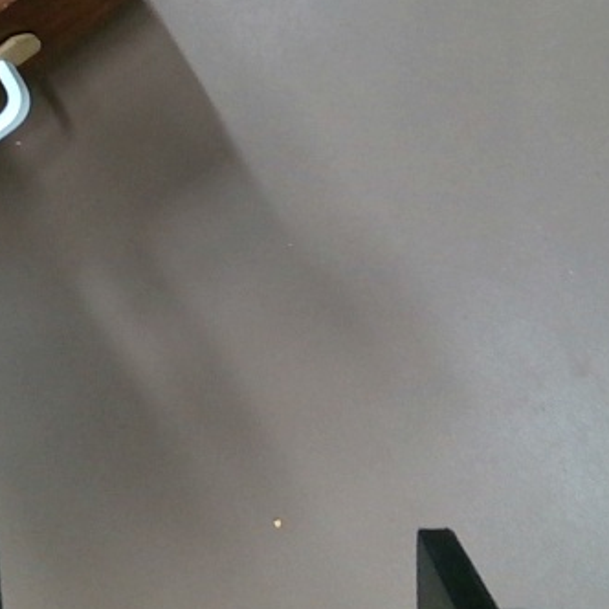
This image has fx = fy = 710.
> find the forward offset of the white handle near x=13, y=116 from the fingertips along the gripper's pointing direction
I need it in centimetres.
23.5 centimetres
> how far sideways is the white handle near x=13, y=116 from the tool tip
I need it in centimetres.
Left by 11.7 centimetres
